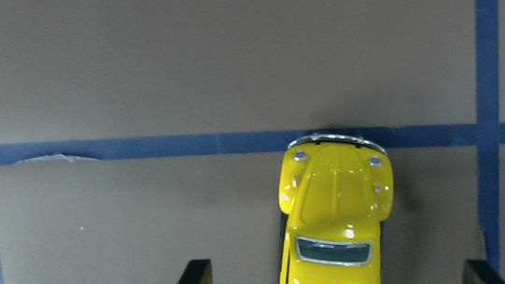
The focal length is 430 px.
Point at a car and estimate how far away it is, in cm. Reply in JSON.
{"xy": [337, 180], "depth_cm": 16.5}
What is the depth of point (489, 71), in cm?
18.8
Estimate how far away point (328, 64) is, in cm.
19.0
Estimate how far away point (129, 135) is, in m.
0.197
